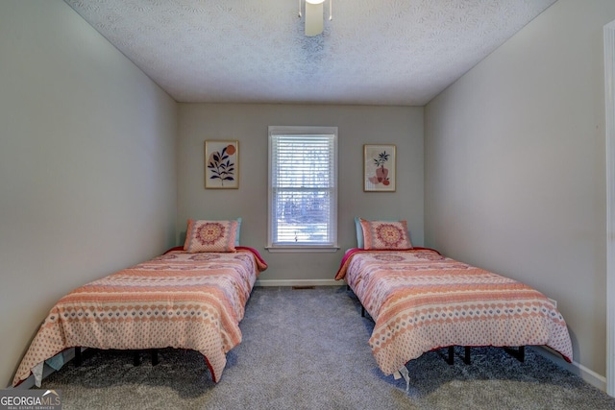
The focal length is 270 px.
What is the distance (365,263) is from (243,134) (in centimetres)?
234

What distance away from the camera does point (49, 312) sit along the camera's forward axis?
5.65ft

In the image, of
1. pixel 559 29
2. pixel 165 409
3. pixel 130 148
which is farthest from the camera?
pixel 130 148

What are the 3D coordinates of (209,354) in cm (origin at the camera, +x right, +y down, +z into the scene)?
(-58, 89, 160)

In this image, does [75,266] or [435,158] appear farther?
[435,158]

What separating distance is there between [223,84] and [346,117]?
165 cm

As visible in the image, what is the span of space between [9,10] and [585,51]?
3.39m

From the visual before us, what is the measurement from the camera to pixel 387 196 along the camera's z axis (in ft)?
12.5

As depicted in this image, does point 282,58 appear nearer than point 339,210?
Yes

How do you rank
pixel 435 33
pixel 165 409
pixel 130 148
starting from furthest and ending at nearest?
pixel 130 148 > pixel 435 33 > pixel 165 409

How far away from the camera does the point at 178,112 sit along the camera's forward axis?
12.0 ft

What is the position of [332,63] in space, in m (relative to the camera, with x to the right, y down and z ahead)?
(0.24, -1.38, 2.65)

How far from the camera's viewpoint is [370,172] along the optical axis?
3.76 m

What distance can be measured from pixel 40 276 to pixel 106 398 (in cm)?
86

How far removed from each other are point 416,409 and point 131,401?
159 centimetres

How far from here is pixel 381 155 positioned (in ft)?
12.4

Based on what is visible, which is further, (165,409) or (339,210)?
(339,210)

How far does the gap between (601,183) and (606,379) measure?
113cm

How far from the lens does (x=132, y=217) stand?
2645mm

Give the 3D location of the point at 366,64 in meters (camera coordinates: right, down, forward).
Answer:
(0.58, -1.38, 2.67)

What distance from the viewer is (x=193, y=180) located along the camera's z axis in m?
3.67

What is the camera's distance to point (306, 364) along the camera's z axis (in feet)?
6.26

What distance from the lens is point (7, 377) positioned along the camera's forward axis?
1.52 metres
